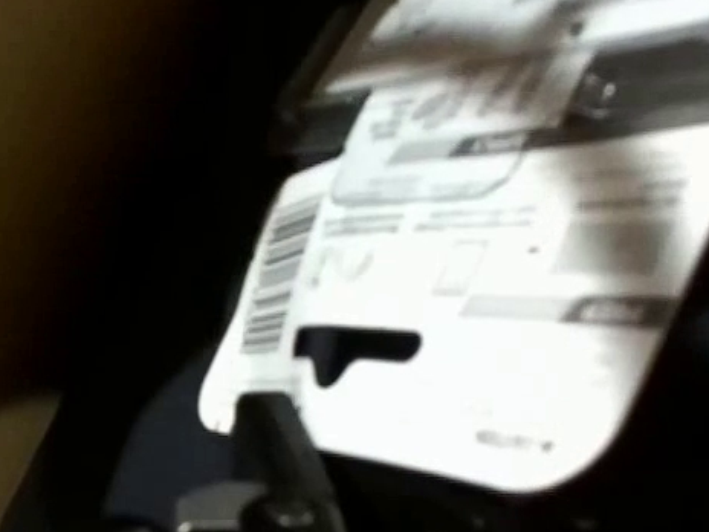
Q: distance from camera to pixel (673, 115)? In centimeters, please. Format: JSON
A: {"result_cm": 16}
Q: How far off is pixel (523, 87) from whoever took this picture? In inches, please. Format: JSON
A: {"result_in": 7}
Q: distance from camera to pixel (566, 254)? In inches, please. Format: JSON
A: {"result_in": 6}
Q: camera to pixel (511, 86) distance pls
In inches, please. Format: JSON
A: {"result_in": 7}
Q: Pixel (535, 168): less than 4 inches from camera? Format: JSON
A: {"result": false}
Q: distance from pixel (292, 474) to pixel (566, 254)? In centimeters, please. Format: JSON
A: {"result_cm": 5}
